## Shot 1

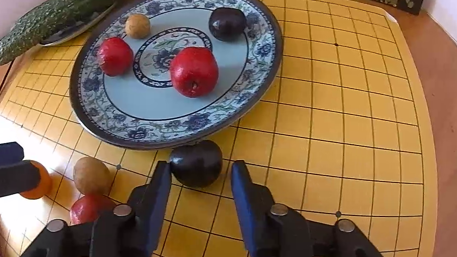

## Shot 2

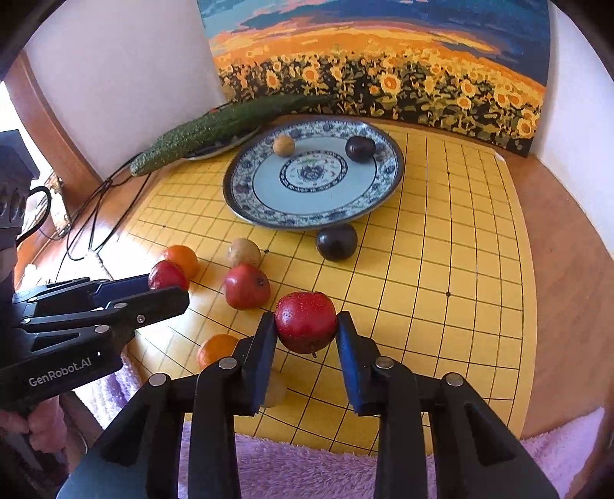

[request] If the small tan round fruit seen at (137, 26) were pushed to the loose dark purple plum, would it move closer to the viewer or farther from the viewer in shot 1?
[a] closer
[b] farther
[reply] a
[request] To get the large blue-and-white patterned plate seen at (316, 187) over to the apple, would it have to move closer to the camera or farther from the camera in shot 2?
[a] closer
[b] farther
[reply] a
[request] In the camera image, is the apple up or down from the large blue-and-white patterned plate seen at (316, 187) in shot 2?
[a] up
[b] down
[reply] b
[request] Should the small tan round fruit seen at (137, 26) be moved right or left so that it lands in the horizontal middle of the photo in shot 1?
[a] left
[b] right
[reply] b
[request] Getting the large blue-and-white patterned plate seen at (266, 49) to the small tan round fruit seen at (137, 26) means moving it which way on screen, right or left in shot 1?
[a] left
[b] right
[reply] a
